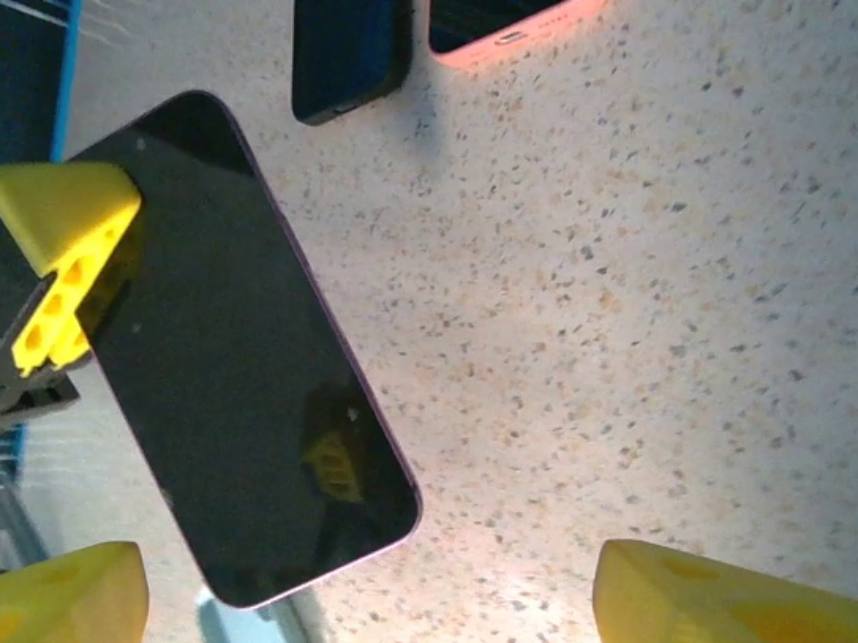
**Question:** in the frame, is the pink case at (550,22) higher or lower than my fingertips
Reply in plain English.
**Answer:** The pink case at (550,22) is higher in the frame.

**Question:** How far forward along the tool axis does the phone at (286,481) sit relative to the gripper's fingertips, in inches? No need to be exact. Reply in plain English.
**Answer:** The forward offset of the phone at (286,481) from the gripper's fingertips along the gripper's axis is 3 inches.

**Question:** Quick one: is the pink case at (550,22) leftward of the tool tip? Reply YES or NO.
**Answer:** NO

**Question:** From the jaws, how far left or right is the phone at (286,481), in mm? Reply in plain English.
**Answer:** The lateral move that lines the hand up with the phone at (286,481) is 23 millimetres left.

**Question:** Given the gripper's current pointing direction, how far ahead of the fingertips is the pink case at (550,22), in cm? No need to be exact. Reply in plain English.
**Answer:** Counting only the direction the gripper points, the pink case at (550,22) is ahead of the jaw tips by 15 centimetres.

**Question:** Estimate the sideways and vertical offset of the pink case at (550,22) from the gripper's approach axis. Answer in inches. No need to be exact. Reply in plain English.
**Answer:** To line the gripper up with the pink case at (550,22) in its own frame, it should move 2 inches right and 3 inches up.

